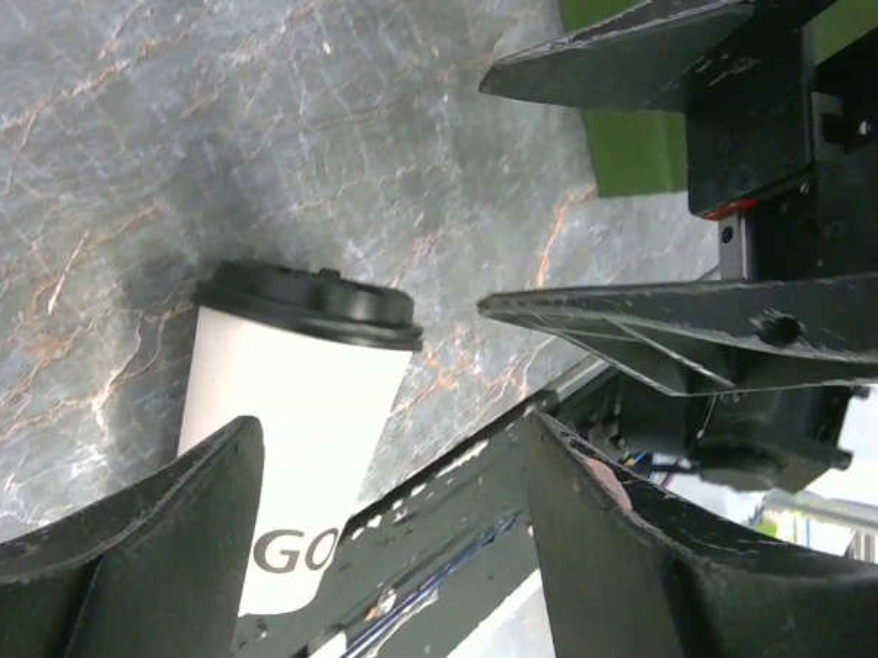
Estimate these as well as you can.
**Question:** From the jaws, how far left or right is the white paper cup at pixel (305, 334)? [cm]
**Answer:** 2.8 cm left

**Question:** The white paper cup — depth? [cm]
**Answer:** roughly 20.7 cm

